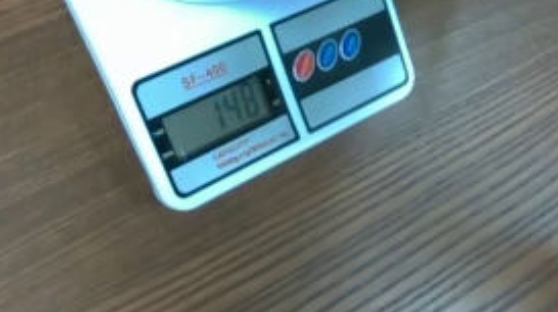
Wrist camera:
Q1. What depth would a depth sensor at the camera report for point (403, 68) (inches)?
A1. ~13.7 inches

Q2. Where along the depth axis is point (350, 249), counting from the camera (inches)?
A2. ~13.7 inches

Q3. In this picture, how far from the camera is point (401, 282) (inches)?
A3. ~14.2 inches

